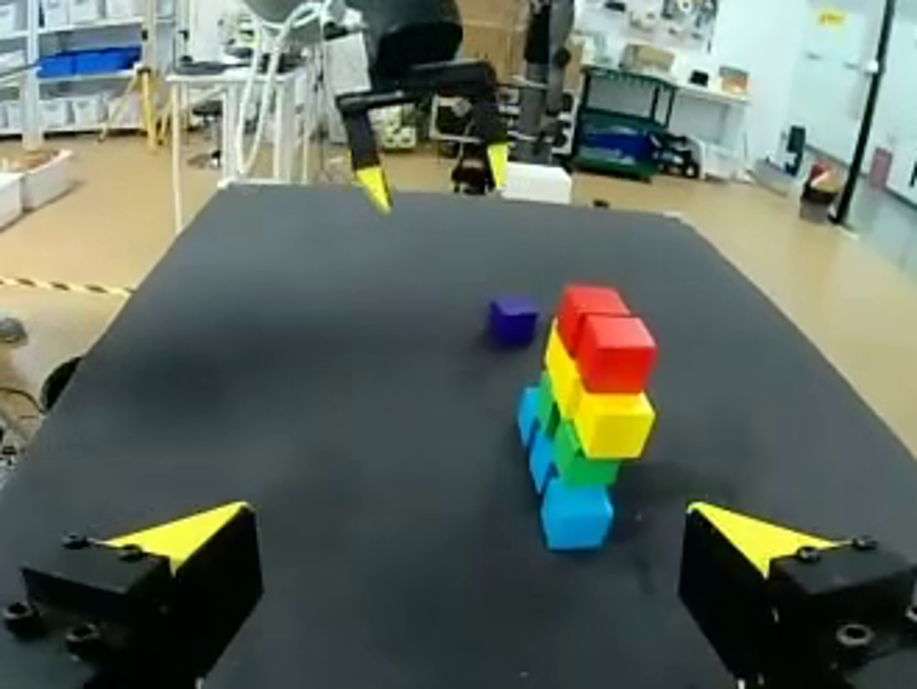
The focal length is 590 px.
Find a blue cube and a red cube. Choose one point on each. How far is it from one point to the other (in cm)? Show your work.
Blue cube: pixel (575, 509), depth ≈ 29.8 cm
Red cube: pixel (620, 352), depth ≈ 28.0 cm
Offset in the image plane ≈ 8.7 cm
Depth offset = 29.8 - 28.0 = 1.8 cm
Distance = √(offset in the image plane² + depth offset²) = √(8.7² + 1.8²) = 8.9 cm
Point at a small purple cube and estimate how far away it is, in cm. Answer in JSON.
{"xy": [514, 319], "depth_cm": 48.1}
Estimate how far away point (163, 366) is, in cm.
39.5
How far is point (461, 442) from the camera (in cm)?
37.7
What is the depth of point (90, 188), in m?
2.769
